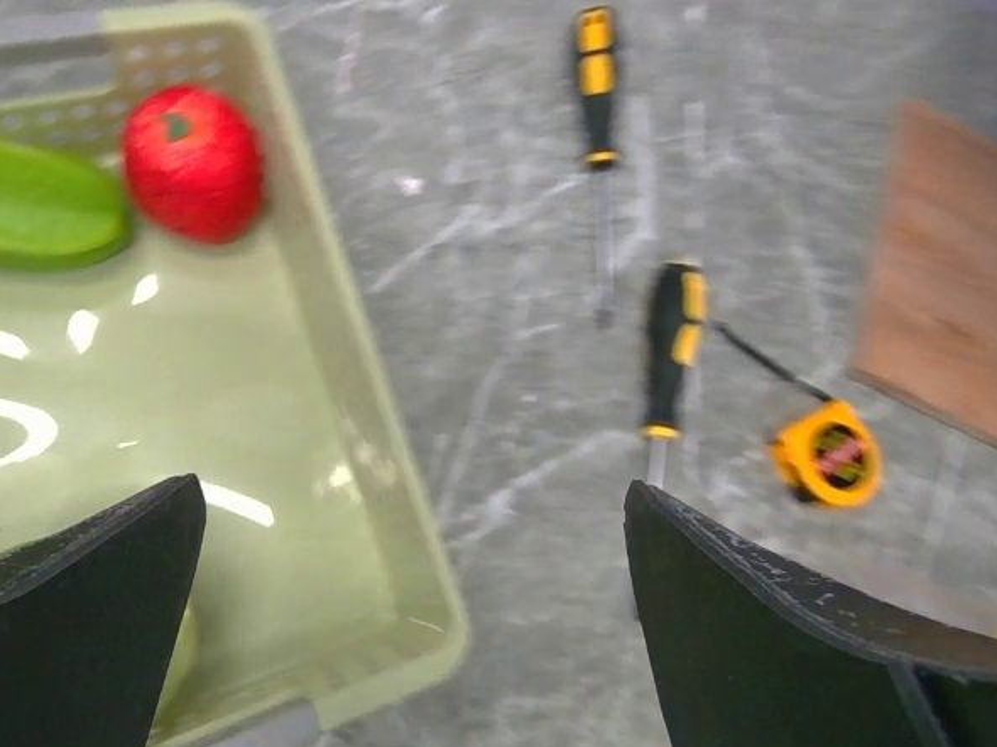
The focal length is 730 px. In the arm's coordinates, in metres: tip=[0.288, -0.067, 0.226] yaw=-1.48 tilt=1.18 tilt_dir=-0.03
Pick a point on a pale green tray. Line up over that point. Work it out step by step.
Pale green tray: pixel (404, 560)
Spot straight below the gripper: (304, 562)
Error right in the image ≈ 0.040 m
Error up in the image ≈ 0.000 m
Image right, in the arm's axes = (cos(yaw), sin(yaw)) = (cos(-1.48), sin(-1.48)) = (0.091, -0.996)
Image up, in the arm's axes = (-sin(yaw), cos(yaw)) = (0.996, 0.091)
Move = error right × image right + error up × image up = 0.040 × (0.091, -0.996) + 0.000 × (0.996, 0.091) = (0.004, -0.040) m
Target = tip + move = (0.288, -0.067) + (0.004, -0.040) = (0.292, -0.107) m
Length of the move = √(0.004² + (-0.040)²) = 0.040 m
Lined up already (within 0.02 m)? 0.040 ≥ 0.02, so no
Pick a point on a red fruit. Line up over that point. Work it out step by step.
Red fruit: pixel (191, 161)
Spot straight below the gripper: (304, 562)
Error right in the image ≈ -0.066 m
Error up in the image ≈ 0.163 m
Image right, in the arm's axes = (cos(yaw), sin(yaw)) = (cos(-1.48), sin(-1.48)) = (0.091, -0.996)
Image up, in the arm's axes = (-sin(yaw), cos(yaw)) = (0.996, 0.091)
Move = error right × image right + error up × image up = -0.066 × (0.091, -0.996) + 0.163 × (0.996, 0.091) = (0.156, 0.081) m
Target = tip + move = (0.288, -0.067) + (0.156, 0.081) = (0.444, 0.014) m
Length of the move = √(0.156² + 0.081²) = 0.176 m
Lined up already (within 0.02 m)? 0.176 ≥ 0.02, so no
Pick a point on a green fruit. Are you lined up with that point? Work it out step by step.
Green fruit: pixel (2, 203)
Spot straight below the gripper: (304, 562)
Error right in the image ≈ -0.141 m
Error up in the image ≈ 0.141 m
Image right, in the arm's axes = (cos(yaw), sin(yaw)) = (cos(-1.48), sin(-1.48)) = (0.091, -0.996)
Image up, in the arm's axes = (-sin(yaw), cos(yaw)) = (0.996, 0.091)
Move = error right × image right + error up × image up = -0.141 × (0.091, -0.996) + 0.141 × (0.996, 0.091) = (0.128, 0.153) m
Target = tip + move = (0.288, -0.067) + (0.128, 0.153) = (0.416, 0.086) m
Length of the move = √(0.128² + 0.153²) = 0.199 m
Lined up (within 0.02 m)? 0.199 ≥ 0.02, so no
